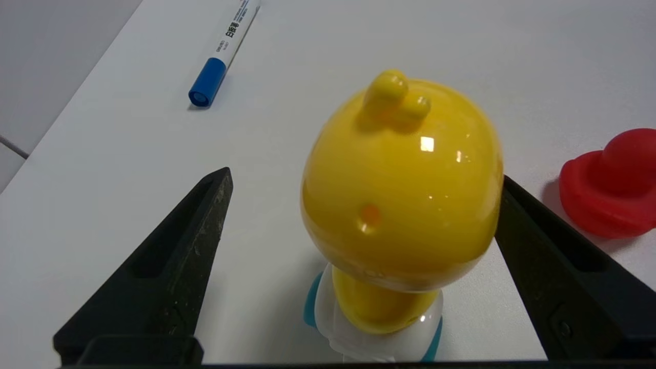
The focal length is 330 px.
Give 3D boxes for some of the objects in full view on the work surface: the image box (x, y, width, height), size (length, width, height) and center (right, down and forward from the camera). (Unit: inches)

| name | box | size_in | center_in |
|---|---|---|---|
| yellow duck figurine | [301, 70, 202, 291] | [2.1, 1.8, 4.5] | [0.8, 1.1, 4.2] |

